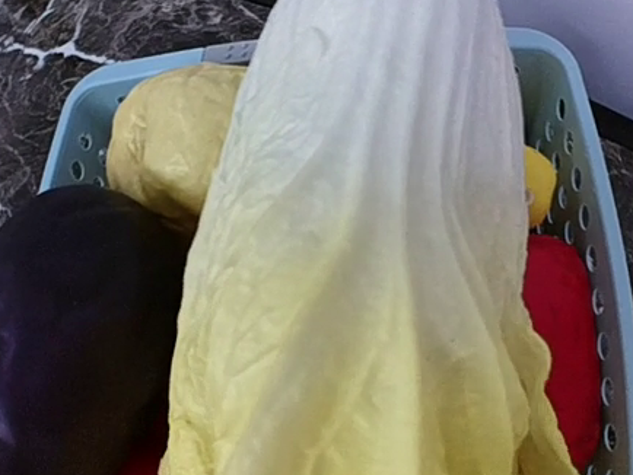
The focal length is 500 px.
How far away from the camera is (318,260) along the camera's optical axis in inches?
2.95

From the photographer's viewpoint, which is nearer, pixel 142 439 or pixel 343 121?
pixel 343 121

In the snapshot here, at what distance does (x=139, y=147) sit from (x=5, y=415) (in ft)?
0.299

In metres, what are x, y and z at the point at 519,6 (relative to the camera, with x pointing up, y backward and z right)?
(0.124, -0.233, 0.108)

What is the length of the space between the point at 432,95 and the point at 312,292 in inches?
1.75

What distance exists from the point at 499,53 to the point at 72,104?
6.80 inches

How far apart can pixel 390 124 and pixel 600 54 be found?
0.703 feet

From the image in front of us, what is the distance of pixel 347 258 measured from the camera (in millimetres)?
74

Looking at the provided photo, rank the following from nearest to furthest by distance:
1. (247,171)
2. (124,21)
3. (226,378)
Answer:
(226,378), (247,171), (124,21)

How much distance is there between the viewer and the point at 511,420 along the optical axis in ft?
0.239

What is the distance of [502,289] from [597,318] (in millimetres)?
78

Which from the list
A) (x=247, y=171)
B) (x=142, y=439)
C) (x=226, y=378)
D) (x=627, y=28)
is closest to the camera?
(x=226, y=378)

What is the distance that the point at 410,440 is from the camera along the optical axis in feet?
0.209

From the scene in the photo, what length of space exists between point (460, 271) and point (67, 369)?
0.090 meters

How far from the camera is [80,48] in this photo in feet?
1.071

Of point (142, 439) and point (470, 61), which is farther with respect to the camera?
point (142, 439)

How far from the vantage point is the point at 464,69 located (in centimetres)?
9.5

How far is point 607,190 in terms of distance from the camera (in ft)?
0.463

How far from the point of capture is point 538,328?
0.135 metres

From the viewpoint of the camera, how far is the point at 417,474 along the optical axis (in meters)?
0.061

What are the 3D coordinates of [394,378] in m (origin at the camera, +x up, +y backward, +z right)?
(-0.020, -0.068, 0.011)

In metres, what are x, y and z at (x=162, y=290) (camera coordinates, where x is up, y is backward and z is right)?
(-0.014, -0.127, -0.040)

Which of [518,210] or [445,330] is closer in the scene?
[445,330]
